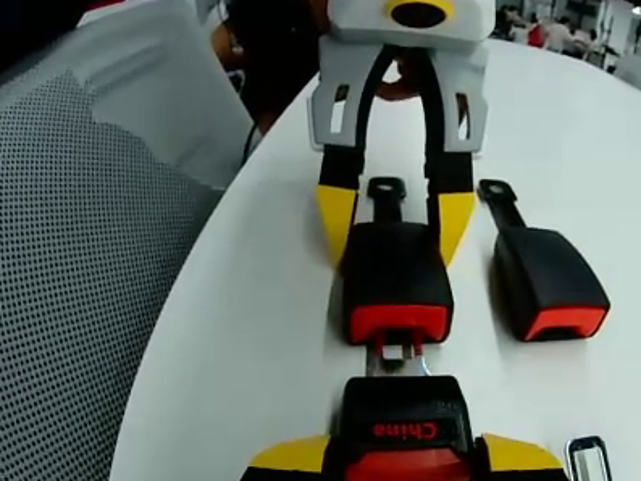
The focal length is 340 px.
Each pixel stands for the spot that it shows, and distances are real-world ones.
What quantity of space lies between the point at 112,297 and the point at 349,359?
16.3 centimetres

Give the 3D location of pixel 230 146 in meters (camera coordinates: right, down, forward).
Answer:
(-0.099, -0.100, 0.349)

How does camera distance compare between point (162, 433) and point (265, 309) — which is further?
point (265, 309)

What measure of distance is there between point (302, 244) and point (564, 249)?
0.165m

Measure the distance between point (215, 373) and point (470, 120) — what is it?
192 mm

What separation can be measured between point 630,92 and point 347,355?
125.4 cm

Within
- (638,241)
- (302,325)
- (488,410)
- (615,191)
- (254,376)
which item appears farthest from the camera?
(615,191)

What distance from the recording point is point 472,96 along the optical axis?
165 mm

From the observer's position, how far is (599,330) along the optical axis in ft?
0.483

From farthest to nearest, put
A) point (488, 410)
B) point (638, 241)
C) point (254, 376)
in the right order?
point (638, 241) → point (254, 376) → point (488, 410)

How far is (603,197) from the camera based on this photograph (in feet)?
0.815

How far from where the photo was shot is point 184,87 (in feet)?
0.968

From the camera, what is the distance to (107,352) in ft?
0.587

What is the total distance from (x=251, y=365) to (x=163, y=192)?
0.570ft

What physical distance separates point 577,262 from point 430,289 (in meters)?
0.092

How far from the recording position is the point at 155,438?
0.135 m

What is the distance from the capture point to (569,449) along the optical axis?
97mm

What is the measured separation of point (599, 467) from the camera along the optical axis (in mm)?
86

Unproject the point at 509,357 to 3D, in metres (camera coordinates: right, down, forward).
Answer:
(0.094, 0.059, 0.147)

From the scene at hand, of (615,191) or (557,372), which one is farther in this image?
(615,191)

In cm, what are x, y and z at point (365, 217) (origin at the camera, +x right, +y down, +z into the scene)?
(3.2, -1.7, 24.4)

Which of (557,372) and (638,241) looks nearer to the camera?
(557,372)

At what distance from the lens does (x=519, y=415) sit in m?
0.123
